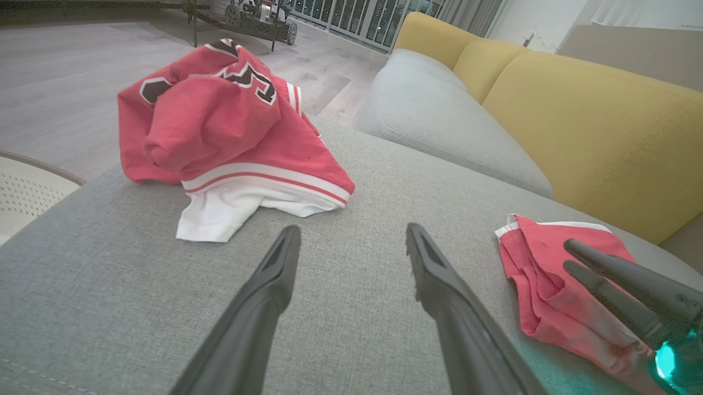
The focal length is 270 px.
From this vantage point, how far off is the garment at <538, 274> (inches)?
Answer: 9.5 inches
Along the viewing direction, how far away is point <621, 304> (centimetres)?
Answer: 18.8 centimetres
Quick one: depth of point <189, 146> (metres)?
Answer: 0.166 metres
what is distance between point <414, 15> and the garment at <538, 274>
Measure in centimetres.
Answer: 300.4 centimetres
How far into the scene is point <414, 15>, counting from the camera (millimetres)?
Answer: 2512 millimetres
